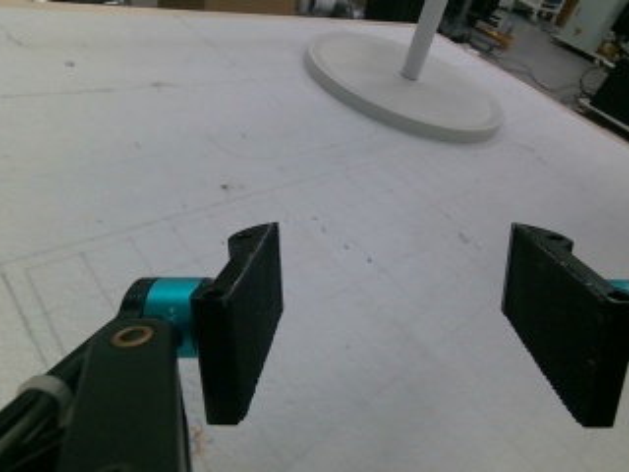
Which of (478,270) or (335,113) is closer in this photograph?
(478,270)

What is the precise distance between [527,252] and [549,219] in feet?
0.819

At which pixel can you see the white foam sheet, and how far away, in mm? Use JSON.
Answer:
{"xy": [132, 148], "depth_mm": 250}

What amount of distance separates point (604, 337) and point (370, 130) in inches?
11.46

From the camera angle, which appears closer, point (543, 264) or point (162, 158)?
point (543, 264)

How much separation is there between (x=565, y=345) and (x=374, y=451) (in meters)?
0.097

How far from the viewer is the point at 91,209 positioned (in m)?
0.209

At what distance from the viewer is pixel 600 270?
0.275 m

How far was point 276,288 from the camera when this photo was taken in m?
0.103

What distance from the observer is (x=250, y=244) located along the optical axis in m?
0.093

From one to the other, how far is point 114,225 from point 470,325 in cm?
17.8

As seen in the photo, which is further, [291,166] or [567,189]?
[567,189]

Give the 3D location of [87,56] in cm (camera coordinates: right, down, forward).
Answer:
(-16.0, -12.7, 31.6)

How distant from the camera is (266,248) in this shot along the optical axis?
3.74 inches

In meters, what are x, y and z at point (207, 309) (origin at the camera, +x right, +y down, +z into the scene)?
(-0.017, 0.012, 0.072)

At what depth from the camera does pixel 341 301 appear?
0.202 meters

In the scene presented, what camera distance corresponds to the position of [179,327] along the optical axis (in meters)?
0.077

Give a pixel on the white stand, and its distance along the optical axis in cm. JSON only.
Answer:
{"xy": [400, 83], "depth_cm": 40.4}

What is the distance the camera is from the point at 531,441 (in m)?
0.168
